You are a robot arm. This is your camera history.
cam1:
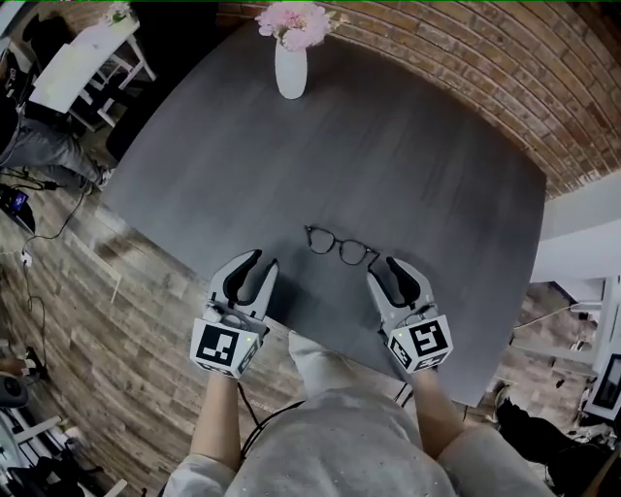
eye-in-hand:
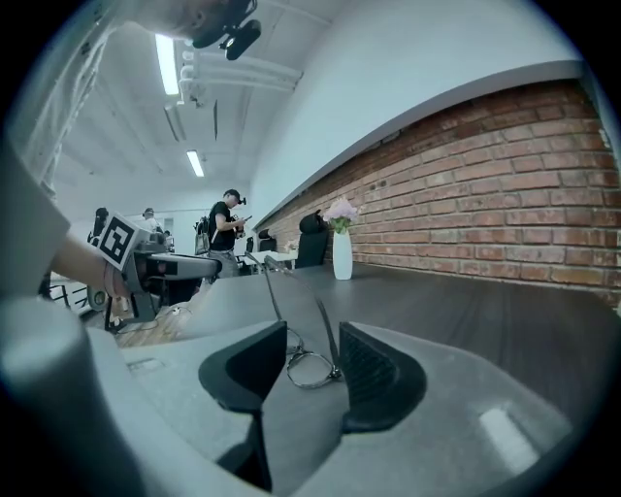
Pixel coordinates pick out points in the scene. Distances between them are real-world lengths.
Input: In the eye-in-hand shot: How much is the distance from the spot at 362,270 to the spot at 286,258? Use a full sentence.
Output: The straight-line distance between the spot at 362,270 and the spot at 286,258 is 1.02 m.
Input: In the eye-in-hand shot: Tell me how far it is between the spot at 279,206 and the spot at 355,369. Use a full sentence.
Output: In the real scene, the spot at 279,206 and the spot at 355,369 are separated by 2.14 m, point to point.
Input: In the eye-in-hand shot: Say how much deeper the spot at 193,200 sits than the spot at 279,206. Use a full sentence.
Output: Depth-wise, the spot at 193,200 exceeds the spot at 279,206 by 1.44 m.
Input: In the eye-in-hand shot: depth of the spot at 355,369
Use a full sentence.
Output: The distance between the lens and the spot at 355,369 is 0.08 m.
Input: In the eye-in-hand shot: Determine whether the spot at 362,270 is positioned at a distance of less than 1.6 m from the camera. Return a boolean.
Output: true
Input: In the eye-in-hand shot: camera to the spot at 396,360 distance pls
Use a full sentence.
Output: The spot at 396,360 has a depth from the camera of 0.05 m.
